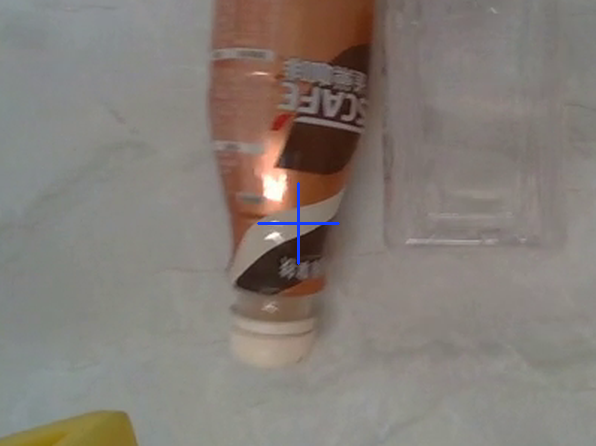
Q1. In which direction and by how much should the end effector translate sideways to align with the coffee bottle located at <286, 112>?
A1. Left 0.033 m

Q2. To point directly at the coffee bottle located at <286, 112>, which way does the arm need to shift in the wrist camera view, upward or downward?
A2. Up

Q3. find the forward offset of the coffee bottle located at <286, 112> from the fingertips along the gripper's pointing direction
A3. 0.119 m

